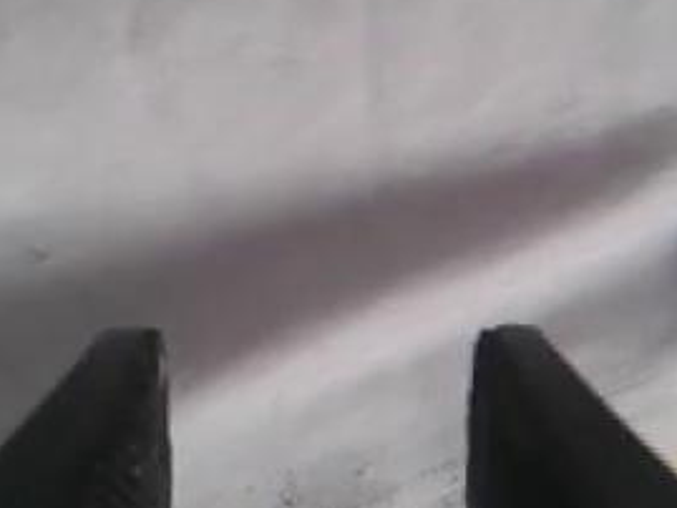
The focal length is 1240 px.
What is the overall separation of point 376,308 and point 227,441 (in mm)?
41

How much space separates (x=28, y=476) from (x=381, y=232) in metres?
0.165

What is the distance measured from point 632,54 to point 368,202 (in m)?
0.061

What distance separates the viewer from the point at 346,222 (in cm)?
24.9

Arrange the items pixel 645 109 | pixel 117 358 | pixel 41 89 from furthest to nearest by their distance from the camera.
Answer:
pixel 645 109 > pixel 41 89 > pixel 117 358

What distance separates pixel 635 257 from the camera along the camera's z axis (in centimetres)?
26.5

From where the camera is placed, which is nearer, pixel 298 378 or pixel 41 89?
pixel 41 89

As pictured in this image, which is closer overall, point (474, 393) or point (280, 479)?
point (474, 393)

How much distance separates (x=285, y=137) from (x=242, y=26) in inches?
0.94

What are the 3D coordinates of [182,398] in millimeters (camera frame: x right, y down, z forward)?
(-31, 29, 255)

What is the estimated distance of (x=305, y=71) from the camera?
0.235 m

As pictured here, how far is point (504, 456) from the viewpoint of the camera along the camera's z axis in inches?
4.19

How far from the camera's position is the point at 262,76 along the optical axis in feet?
0.766

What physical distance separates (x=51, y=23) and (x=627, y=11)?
11.2 centimetres

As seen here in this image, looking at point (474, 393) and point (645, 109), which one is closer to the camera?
point (474, 393)

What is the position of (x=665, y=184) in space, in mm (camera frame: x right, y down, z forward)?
(68, -14, 260)

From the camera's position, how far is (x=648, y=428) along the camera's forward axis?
0.282 meters

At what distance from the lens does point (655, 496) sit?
89 millimetres

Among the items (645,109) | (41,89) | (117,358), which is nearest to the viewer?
(117,358)

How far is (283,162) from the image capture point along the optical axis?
241 millimetres

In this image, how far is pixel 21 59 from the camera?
223mm

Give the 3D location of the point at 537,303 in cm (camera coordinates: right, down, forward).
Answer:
(4.2, 1.0, 26.5)

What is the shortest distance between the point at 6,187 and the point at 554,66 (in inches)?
4.28
